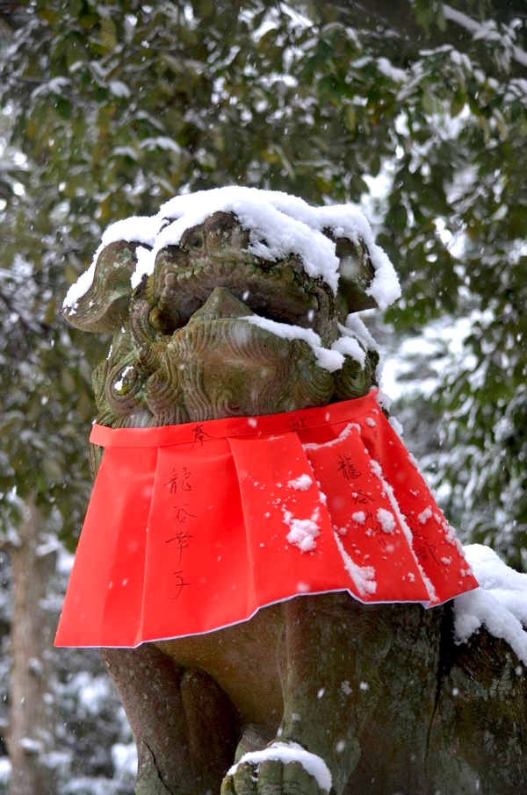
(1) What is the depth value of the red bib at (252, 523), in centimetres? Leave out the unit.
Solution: 161.8
